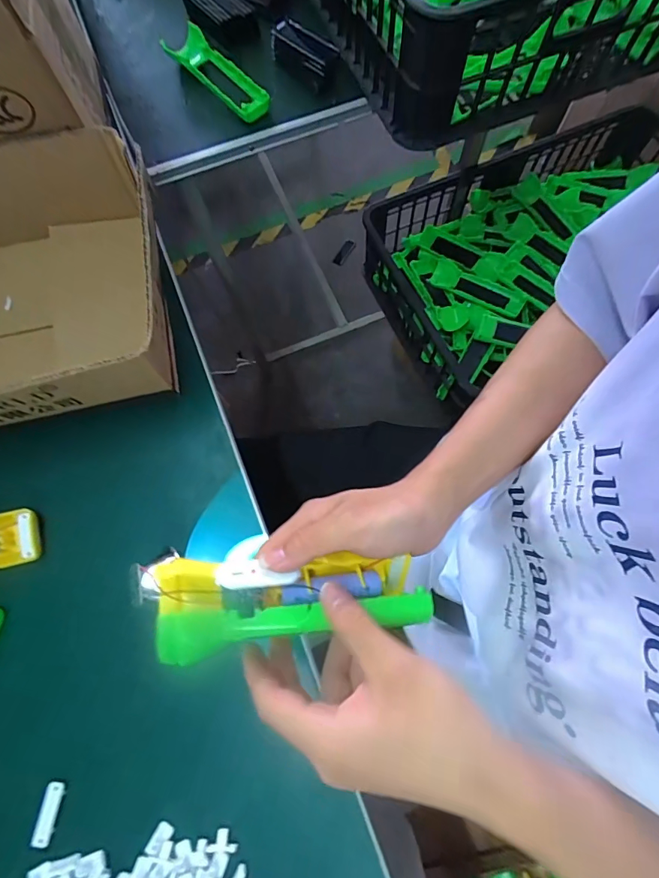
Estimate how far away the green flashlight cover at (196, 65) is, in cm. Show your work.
Edges: (162, 40), (250, 124)
True size ≈ 14.8 cm
Size in the image = √((250 − 162)² + (124 − 40)²) = 122 px
Focal length ≈ 430 px
Distance = focal length × true size / size in the image = 430 × 14.8 / 122 = 52.2 cm
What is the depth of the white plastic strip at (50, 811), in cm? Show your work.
Edges: (58, 780), (38, 849)
True size ≈ 5.0 cm
Size in the image = √((58 − 38)² + (849 − 780)²) = 72 px
Distance = focal length × true size / size in the image = 430 × 5.0 / 72 = 29.9 cm
